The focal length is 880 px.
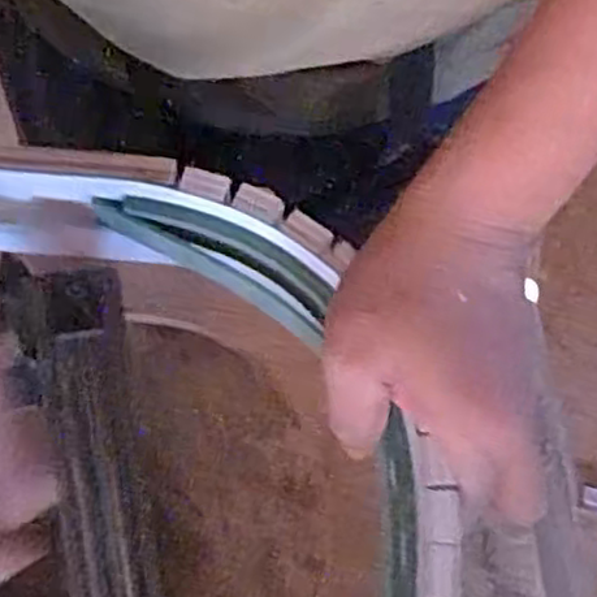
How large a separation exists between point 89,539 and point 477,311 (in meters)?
0.19

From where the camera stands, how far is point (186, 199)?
15.32 inches

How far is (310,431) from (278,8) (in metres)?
0.21

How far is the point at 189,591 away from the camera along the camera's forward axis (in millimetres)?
411

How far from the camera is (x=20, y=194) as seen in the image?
1.318 feet

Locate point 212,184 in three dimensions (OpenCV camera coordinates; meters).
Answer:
(-0.038, -0.050, 0.389)

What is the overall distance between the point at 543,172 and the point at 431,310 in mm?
63

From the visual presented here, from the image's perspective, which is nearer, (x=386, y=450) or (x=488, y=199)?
(x=488, y=199)

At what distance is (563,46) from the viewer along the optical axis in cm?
31.9

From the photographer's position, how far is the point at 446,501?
34.4 centimetres

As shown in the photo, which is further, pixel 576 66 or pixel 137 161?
pixel 137 161

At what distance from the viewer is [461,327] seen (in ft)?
1.10

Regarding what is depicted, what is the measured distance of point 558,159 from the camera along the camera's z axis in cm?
32.7

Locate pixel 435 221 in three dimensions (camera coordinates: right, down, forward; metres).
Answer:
(0.050, -0.028, 0.334)

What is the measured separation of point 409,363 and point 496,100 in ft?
0.33

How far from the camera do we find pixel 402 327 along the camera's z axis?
33.4 cm

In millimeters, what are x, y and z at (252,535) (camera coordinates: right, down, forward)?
(-23, 118, 429)

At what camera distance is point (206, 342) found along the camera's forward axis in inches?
17.84

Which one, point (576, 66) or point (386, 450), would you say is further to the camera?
point (386, 450)

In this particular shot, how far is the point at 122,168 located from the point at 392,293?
0.14 m
